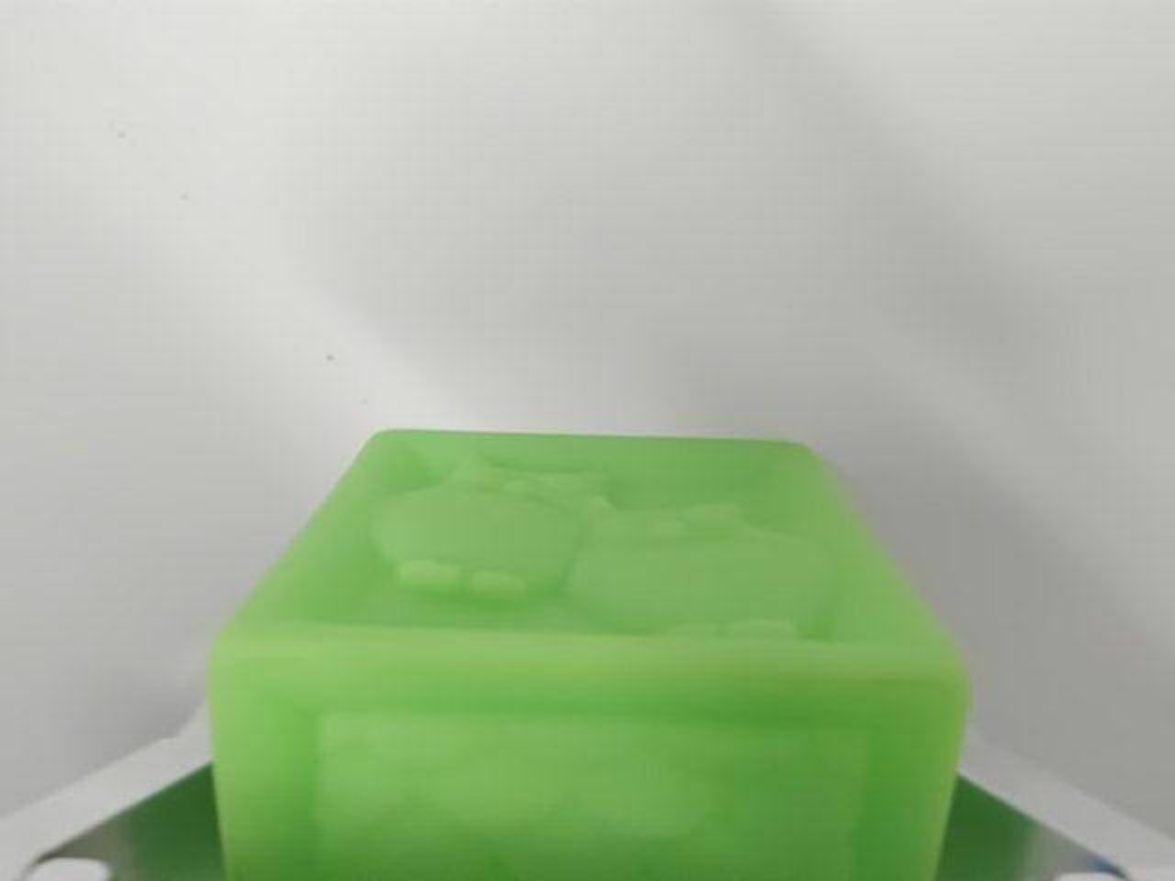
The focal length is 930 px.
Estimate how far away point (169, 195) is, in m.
0.104
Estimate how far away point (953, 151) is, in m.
0.103
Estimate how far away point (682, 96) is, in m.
0.101
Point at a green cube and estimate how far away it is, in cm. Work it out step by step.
Position in the image: (537, 656)
Edge pixels: (213, 656), (957, 656)
Size in the image = 957 - 213 = 744 px
Actual size ≈ 5.5 cm
Distance = focal length * actual size / size in the image = 930 * 5.5 / 744 = 6.9 cm
